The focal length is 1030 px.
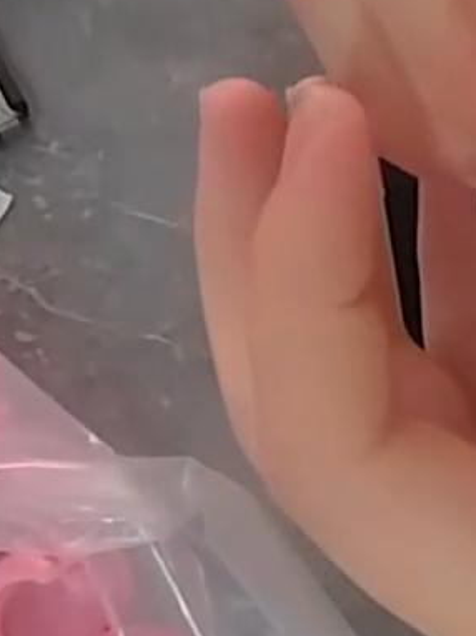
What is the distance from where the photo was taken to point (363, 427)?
0.107 metres

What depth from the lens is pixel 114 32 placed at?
0.200m

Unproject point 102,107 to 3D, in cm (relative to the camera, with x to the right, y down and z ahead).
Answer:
(-2.6, -4.1, 19.7)

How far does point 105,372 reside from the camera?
0.187 metres

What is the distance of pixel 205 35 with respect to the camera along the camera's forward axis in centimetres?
20.2

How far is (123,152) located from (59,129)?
0.013 meters

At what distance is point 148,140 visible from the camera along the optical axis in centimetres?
19.6

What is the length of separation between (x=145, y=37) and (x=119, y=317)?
2.23 inches

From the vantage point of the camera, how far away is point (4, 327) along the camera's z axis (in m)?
0.187

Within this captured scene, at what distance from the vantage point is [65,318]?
0.188 metres

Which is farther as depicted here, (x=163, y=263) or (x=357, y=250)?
(x=163, y=263)

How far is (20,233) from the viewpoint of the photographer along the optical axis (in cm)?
19.0

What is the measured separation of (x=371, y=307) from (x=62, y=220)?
0.316 feet

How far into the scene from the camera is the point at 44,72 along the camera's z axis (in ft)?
0.646

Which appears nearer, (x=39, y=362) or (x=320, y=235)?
(x=320, y=235)

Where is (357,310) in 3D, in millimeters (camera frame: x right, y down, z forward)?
(12, -1, 108)

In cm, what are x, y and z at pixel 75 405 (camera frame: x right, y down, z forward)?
(-2.9, 1.6, 18.4)

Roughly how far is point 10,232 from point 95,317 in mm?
23

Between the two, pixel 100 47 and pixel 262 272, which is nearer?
pixel 262 272
